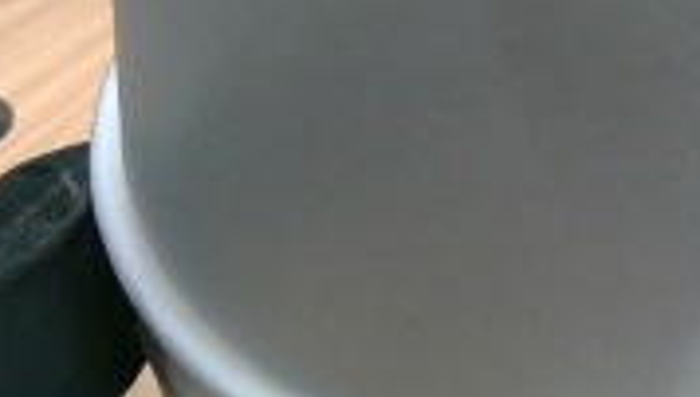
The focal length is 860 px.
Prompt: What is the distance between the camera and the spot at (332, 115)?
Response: 4.9 cm

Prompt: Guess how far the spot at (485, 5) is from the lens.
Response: 4.1 cm

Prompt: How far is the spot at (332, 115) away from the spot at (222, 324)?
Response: 2.4 cm

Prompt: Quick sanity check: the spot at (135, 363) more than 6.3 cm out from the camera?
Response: Yes

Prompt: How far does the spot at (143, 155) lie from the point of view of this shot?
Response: 6.5 cm

